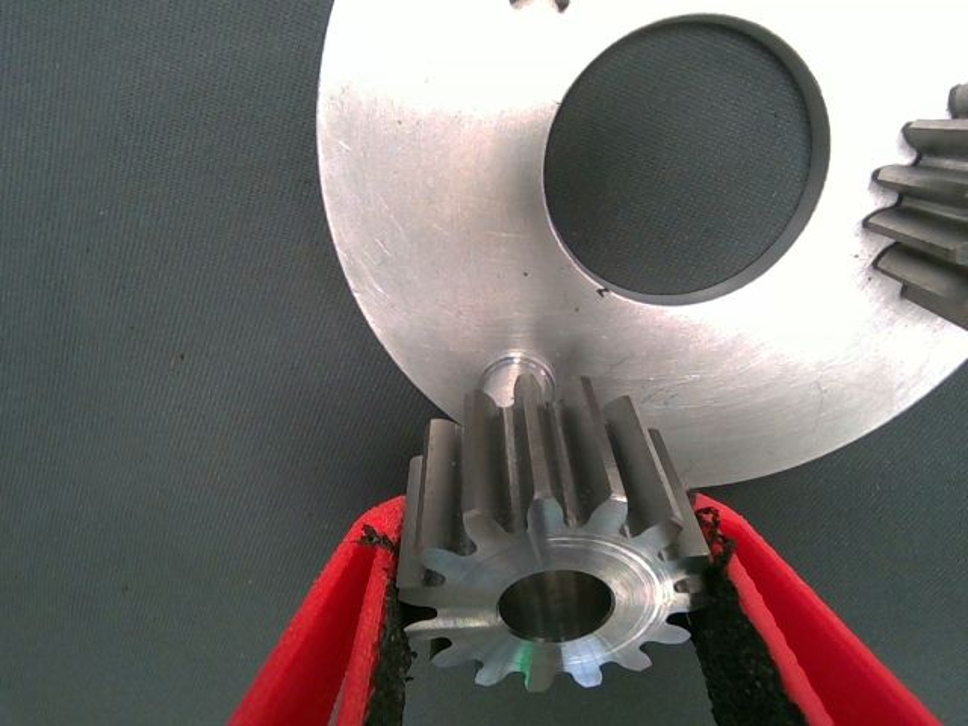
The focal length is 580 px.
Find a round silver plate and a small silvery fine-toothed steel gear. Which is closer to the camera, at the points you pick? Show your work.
Round silver plate: at (758, 377), depth ≈ 11.9 cm
Small silvery fine-toothed steel gear: at (552, 548), depth ≈ 7.3 cm
Compare the depths: 7.3 < 11.9
Answer: small silvery fine-toothed steel gear
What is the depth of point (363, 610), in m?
0.071
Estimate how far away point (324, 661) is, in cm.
6.7
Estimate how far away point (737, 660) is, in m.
0.072
